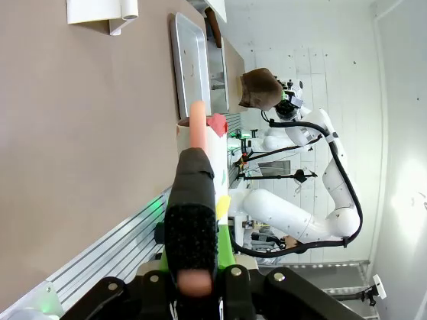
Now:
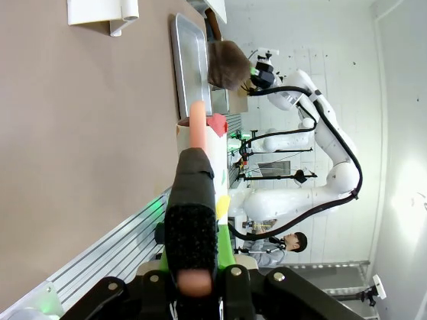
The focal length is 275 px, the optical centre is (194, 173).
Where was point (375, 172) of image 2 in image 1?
[375, 172]
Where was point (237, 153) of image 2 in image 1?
[237, 152]
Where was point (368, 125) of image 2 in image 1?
[368, 125]
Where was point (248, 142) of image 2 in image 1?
[248, 141]
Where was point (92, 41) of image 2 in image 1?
[92, 41]
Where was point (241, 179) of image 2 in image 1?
[241, 179]
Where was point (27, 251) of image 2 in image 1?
[26, 251]
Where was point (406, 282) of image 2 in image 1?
[406, 281]
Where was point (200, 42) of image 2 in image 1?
[200, 41]
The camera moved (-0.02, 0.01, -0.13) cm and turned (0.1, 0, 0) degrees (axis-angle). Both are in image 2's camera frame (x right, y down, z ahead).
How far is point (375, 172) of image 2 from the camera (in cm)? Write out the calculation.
In image 1: (375, 172)
Lens distortion: too large to triangulate
Depth ≈ 344.8 cm
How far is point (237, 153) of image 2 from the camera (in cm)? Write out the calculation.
In image 1: (237, 152)
Lens distortion: small
With the camera's turn undone = (237, 152) rotated by (-0.1, 0, 0) degrees = (237, 152)
Disparity in y = 152 - 153 = -1 px, too small to triangulate
Depth ≈ 242.0 cm
